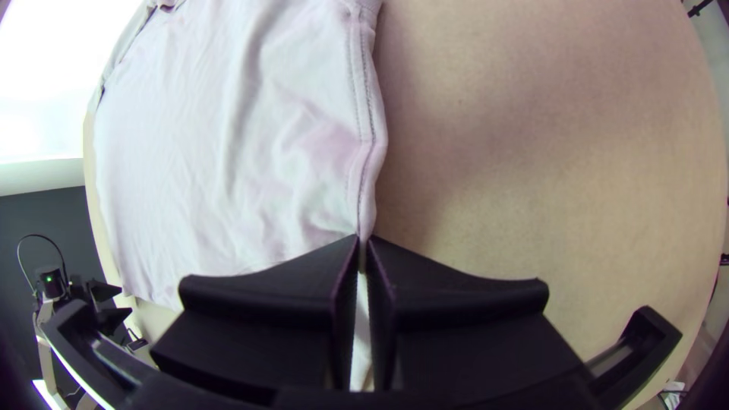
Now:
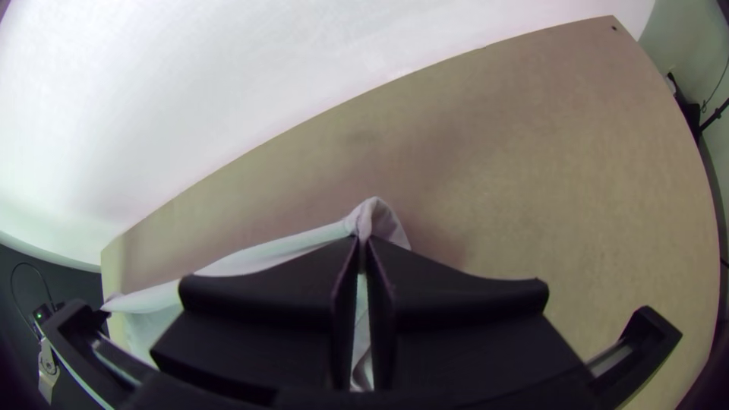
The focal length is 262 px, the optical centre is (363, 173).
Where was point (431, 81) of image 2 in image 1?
out of view
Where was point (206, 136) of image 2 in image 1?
out of view
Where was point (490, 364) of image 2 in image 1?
on the gripper
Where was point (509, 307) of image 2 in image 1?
on the gripper
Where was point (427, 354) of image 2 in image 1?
on the gripper
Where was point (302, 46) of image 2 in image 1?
out of view
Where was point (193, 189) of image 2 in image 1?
out of view
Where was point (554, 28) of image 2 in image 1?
out of view
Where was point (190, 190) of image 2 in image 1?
out of view
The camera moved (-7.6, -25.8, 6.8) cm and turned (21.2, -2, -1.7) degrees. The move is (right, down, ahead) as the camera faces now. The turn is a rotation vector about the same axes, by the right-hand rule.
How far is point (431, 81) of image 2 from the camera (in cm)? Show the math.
In image 1: out of view, so can't triangulate
Depth by eye ≈ 19.3 cm
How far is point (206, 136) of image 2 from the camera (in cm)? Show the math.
In image 1: out of view, so can't triangulate
Depth by eye ≈ 24.2 cm
